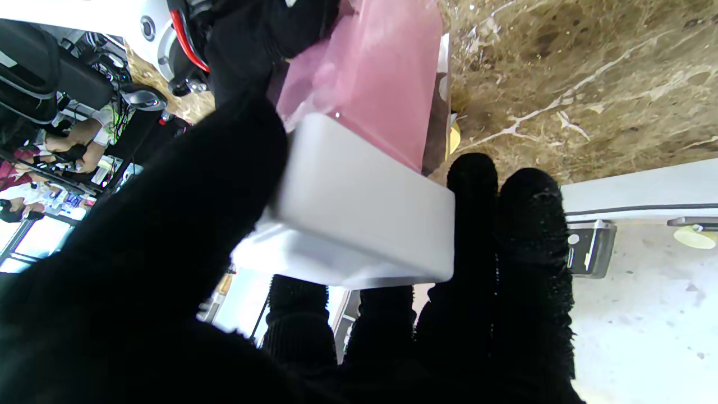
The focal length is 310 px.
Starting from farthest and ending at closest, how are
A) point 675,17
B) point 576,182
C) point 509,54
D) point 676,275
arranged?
1. point 576,182
2. point 676,275
3. point 509,54
4. point 675,17

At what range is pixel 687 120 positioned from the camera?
337mm

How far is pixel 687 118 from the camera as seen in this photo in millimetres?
335

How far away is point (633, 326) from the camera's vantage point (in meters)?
0.429

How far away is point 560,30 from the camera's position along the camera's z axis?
29.0 centimetres

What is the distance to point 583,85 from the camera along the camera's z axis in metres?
0.336

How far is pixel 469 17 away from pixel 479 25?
1.4 cm

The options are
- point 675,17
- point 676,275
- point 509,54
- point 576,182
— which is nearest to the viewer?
point 675,17

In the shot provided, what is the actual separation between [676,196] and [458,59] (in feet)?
1.392

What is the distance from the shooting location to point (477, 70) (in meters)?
0.361

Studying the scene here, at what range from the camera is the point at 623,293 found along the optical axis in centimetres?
46.0

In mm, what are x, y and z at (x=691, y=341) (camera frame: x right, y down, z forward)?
(416, 172, 378)

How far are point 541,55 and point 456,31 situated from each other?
0.092 metres

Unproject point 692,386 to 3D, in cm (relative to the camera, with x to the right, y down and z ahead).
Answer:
(39.6, 21.7, 35.7)

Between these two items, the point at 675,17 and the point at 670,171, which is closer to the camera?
the point at 675,17

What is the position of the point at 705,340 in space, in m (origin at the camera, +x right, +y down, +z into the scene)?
(0.425, 0.167, 0.369)

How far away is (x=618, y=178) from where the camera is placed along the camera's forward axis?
0.489 m

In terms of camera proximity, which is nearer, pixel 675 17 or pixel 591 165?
pixel 675 17

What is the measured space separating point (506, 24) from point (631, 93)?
0.162m

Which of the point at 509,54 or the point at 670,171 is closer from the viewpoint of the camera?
the point at 509,54

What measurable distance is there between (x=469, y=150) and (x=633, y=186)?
0.273 metres

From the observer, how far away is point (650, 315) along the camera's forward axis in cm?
42.2

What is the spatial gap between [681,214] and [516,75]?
0.364 metres
